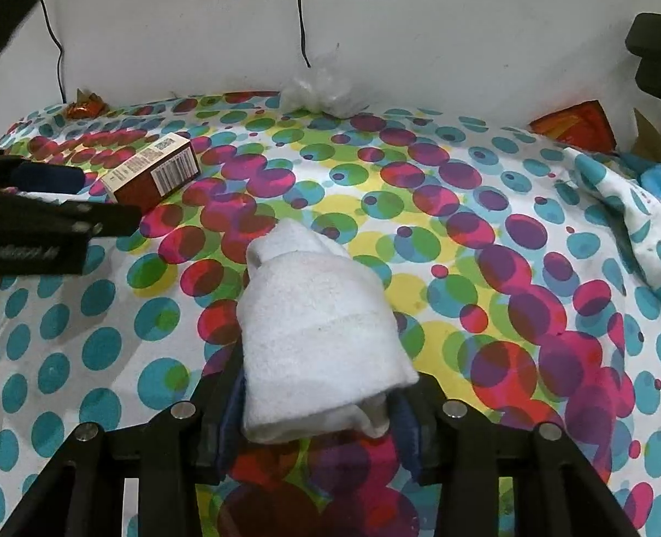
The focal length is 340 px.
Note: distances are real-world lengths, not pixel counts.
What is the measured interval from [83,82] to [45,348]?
382 millimetres

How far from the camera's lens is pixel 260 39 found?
9.81 inches

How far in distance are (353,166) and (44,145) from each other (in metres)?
0.38

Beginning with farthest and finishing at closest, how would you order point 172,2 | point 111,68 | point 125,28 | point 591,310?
1. point 111,68
2. point 125,28
3. point 172,2
4. point 591,310

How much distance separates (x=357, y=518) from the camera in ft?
0.30

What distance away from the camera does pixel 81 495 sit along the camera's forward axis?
0.04m

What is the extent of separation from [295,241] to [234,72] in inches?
10.35

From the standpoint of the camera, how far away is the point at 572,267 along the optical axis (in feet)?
0.51

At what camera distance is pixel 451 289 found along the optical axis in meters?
0.15

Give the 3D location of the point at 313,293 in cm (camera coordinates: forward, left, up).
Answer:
(9.2, 0.5, -0.7)

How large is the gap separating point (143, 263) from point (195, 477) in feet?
0.45

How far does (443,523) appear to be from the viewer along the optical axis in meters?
0.04

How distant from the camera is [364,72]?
257 mm

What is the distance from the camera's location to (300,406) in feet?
0.25

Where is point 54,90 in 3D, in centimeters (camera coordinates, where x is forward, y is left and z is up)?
(31.9, 40.6, 26.3)

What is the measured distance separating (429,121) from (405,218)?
0.408 feet

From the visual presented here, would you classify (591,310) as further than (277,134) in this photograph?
No

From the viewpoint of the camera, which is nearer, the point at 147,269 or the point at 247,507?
the point at 247,507

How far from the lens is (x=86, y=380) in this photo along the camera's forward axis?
12.2cm

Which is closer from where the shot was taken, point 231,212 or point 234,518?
point 234,518

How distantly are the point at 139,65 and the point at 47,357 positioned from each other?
0.33 m

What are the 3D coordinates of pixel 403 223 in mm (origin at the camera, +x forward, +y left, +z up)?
(178, -40, 24)

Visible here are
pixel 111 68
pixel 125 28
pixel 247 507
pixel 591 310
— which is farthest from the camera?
pixel 111 68
